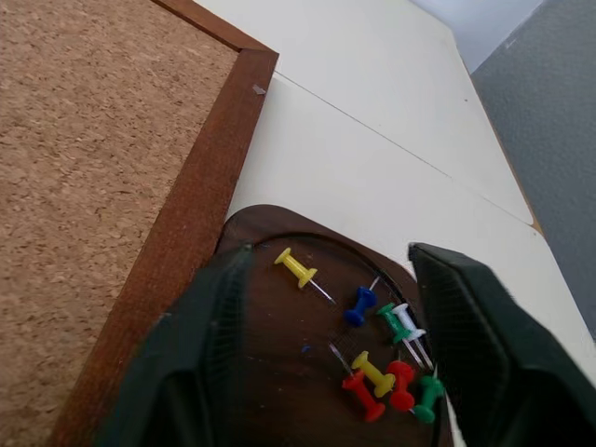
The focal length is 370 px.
[request] The point at x=106, y=248 is how far from the camera? Give it in centimeters.
[reply] 9.4 cm
[request] closer to camera: the point at x=38, y=47 or the point at x=68, y=341?
[reply] The point at x=68, y=341
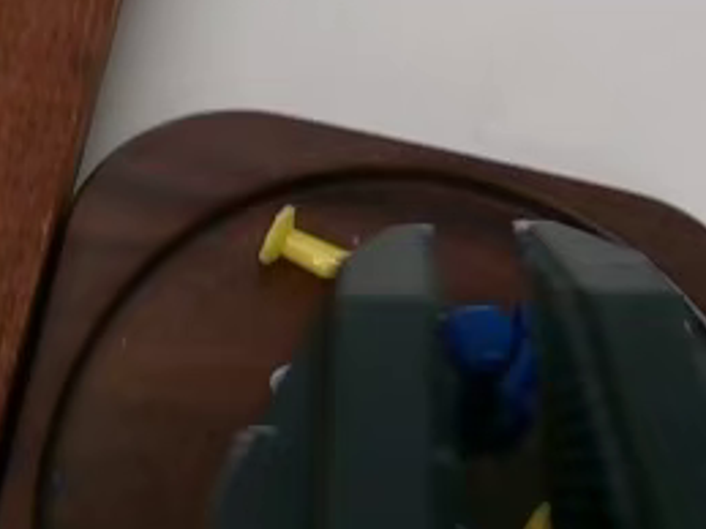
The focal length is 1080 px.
[request] The point at x=699, y=391 is how far from the camera? Give it in centimeters.
[reply] 6.9 cm
[request] closer to camera: the point at x=592, y=91 or the point at x=181, y=440?
[reply] The point at x=181, y=440
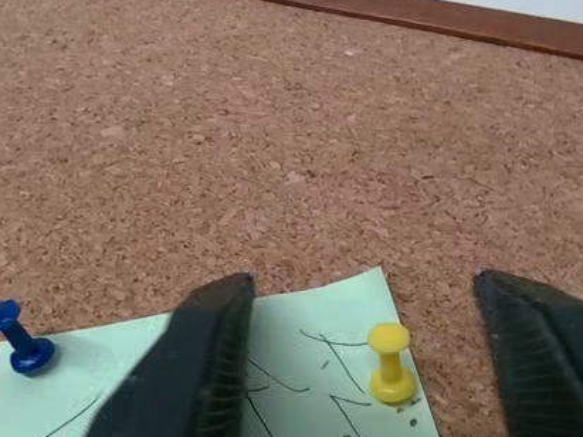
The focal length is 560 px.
[request] The point at x=85, y=405 is how far from the camera? Give it in centimeters.
[reply] 9.7 cm
[request] closer to camera: the point at x=209, y=189 or the point at x=57, y=338?
[reply] The point at x=57, y=338
